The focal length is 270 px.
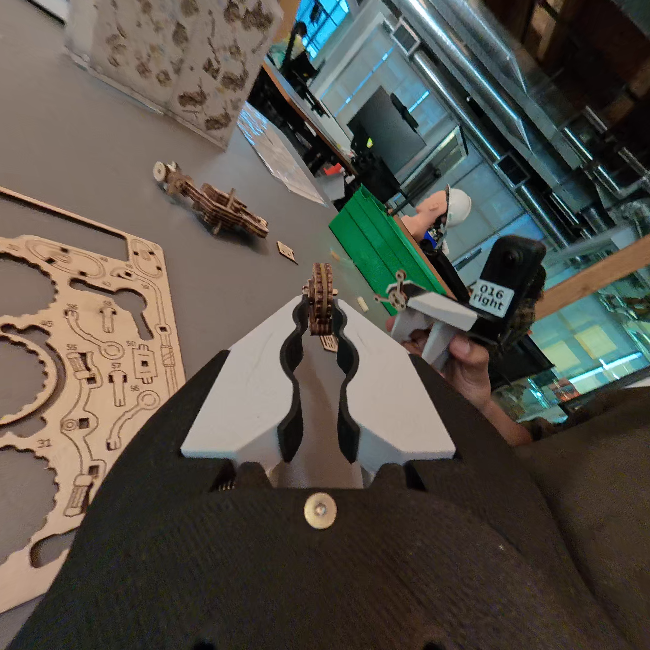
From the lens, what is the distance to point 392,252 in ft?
1.74

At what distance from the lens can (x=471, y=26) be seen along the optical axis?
360.6 centimetres

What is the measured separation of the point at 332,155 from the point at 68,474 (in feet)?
10.54

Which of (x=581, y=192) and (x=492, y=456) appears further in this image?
(x=581, y=192)

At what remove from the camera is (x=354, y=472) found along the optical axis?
214 millimetres

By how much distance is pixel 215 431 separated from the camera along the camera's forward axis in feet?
0.22

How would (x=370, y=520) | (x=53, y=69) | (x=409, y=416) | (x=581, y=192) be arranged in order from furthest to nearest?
(x=581, y=192) > (x=53, y=69) > (x=409, y=416) > (x=370, y=520)

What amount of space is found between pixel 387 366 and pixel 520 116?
218.39 inches

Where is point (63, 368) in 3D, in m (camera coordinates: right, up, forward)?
(-0.108, -0.018, 0.112)

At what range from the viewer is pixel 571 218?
4.20 meters

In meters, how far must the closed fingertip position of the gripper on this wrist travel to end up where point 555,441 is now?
0.28

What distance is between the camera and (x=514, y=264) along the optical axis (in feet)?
0.89

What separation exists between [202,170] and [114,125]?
8.2cm

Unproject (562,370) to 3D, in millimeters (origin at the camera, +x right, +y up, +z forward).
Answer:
(4238, -805, 4859)

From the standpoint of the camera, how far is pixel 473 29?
3.60 m

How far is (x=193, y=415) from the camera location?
0.07 m

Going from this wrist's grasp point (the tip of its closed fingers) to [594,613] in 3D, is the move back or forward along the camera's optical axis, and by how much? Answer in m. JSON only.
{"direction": "back", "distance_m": 0.110}

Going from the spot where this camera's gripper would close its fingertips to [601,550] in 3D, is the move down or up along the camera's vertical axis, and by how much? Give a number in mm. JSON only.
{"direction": "down", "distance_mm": 159}

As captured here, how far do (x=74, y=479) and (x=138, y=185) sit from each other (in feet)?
0.67

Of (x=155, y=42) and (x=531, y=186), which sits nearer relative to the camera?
(x=155, y=42)

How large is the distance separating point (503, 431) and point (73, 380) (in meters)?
0.37

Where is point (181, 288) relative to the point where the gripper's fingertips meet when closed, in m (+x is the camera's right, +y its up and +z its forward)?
(-0.097, 0.010, 0.032)

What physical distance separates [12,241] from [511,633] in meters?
0.20

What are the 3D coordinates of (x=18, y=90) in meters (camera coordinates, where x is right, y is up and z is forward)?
(-0.193, 0.148, 0.172)

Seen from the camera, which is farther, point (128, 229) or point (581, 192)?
point (581, 192)

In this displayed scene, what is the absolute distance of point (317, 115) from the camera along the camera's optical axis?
496.0 cm

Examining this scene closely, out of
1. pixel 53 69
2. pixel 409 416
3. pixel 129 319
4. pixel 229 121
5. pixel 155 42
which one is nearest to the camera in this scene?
pixel 409 416
